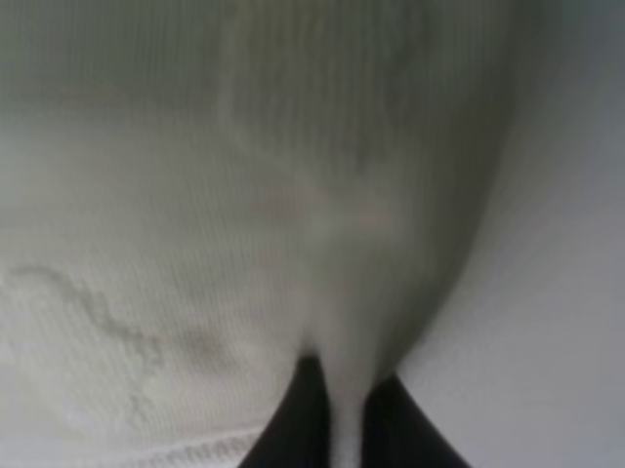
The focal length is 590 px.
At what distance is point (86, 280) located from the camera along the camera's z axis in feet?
0.376

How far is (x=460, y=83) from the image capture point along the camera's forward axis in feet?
0.314

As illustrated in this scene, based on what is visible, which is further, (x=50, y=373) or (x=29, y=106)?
(x=50, y=373)

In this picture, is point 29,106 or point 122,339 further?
point 122,339

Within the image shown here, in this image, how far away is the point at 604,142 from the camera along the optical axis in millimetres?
99

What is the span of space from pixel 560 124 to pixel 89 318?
9.4 cm

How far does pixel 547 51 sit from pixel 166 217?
0.229 ft

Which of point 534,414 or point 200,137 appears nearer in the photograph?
point 200,137

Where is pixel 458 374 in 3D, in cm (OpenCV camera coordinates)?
(2.9, 2.9, 12.0)

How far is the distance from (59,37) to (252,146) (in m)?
0.034

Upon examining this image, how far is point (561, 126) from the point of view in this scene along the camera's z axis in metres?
0.098

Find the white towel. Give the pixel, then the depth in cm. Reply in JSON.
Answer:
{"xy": [196, 243], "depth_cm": 11.1}

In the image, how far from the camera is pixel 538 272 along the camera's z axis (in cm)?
10.9

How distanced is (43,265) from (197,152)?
0.038 meters

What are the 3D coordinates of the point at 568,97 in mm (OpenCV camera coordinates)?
(41, -21, 96)

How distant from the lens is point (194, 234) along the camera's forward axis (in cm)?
11.0

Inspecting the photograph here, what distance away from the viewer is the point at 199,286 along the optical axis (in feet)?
0.378

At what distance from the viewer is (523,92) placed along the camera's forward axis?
0.096 meters
